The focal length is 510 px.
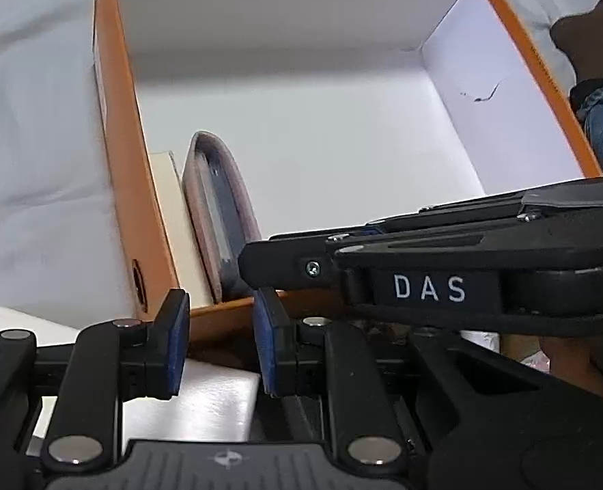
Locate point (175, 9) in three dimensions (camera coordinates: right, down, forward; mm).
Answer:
(-73, -139, 276)

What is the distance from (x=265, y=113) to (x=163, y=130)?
0.223ft

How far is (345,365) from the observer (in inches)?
3.52

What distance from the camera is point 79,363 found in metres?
0.08

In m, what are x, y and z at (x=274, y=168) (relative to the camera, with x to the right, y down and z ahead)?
(-0.016, -0.047, 0.310)

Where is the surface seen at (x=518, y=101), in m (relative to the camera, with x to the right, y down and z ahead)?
(0.149, -0.091, 0.313)

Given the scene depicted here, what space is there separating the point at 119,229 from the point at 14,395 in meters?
0.19

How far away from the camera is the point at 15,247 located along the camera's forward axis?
0.762ft

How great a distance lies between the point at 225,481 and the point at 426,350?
0.158ft

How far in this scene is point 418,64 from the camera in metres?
0.38

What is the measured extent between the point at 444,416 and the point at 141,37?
289 mm

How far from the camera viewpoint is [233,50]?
0.33 meters

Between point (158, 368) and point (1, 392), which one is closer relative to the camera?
point (1, 392)

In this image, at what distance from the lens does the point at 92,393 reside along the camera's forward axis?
7.5 centimetres

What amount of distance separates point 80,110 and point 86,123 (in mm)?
10

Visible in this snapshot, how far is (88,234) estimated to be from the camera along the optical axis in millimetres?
247

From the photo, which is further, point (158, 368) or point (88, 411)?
point (158, 368)

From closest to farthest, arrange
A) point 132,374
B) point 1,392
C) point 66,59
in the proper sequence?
point 1,392 < point 132,374 < point 66,59

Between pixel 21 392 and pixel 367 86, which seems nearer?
pixel 21 392

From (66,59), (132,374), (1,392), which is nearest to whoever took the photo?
(1,392)

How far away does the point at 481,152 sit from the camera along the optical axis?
13.75 inches

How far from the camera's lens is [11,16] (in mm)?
284
